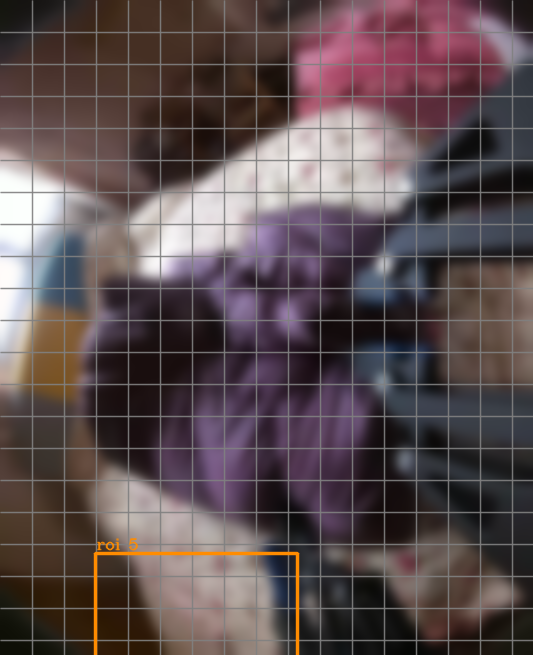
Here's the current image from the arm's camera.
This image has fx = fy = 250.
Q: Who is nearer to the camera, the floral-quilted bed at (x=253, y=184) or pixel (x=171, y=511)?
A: Pixel (x=171, y=511).
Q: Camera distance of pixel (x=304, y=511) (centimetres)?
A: About 11.0 cm.
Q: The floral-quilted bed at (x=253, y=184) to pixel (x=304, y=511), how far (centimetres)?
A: About 43.6 cm.
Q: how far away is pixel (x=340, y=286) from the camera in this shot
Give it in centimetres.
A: About 12.5 cm.
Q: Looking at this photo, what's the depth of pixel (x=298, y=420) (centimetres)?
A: About 11.8 cm.
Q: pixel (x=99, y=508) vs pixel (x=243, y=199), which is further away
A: Pixel (x=99, y=508).
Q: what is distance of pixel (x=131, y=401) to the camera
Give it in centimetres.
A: About 16.7 cm.
